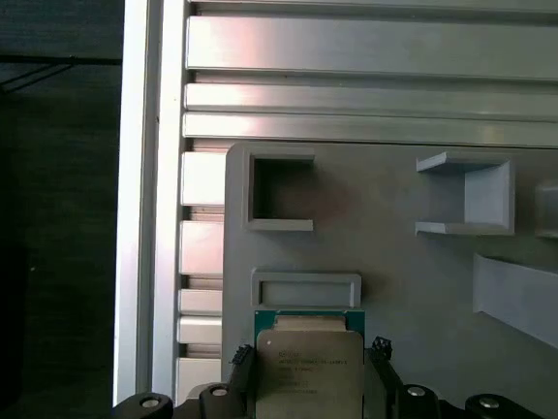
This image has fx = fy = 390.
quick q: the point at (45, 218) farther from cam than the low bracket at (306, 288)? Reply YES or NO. YES
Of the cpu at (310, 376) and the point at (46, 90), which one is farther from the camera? point at (46, 90)
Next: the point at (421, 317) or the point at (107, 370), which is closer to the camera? point at (421, 317)
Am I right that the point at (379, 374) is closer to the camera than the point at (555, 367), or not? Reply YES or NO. YES
